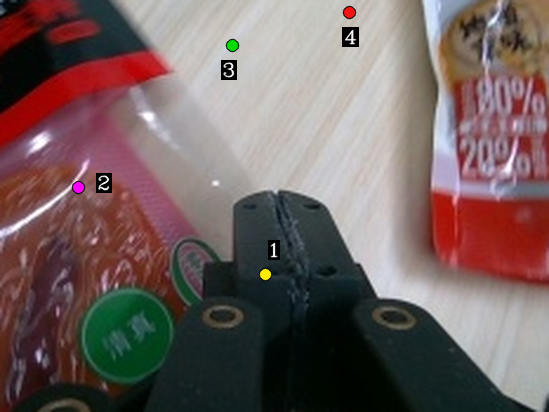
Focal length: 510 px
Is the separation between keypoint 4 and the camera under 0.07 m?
No.
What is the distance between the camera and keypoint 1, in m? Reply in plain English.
From the viewpoint of this photo, keypoint 1 is 0.077 m away.
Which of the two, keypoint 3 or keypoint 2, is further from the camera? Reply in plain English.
Depth comparison of keypoint 3 and keypoint 2: the farther is keypoint 3.
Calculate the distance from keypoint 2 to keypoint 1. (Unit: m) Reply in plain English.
distance from keypoint 2 to keypoint 1 is roughly 0.043 m
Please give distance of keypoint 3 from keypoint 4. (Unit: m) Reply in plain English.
The segment joining keypoint 3 and keypoint 4 has a length of 0.039 m.
